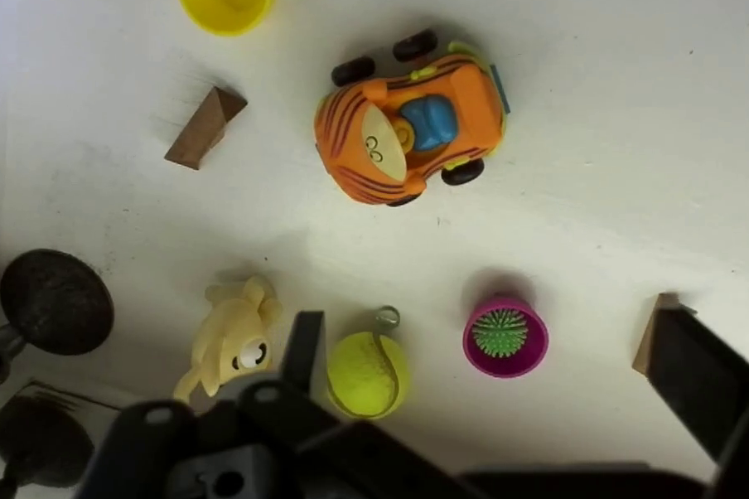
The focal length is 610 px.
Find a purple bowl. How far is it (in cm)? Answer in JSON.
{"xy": [532, 351], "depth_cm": 43.8}
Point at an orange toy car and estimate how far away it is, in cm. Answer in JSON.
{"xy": [414, 125], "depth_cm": 36.1}
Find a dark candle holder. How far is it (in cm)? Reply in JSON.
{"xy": [56, 299], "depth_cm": 50.3}
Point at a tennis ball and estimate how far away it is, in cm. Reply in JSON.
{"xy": [367, 375], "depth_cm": 42.5}
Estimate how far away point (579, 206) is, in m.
0.42
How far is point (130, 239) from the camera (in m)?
0.47
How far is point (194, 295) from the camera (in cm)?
48.3
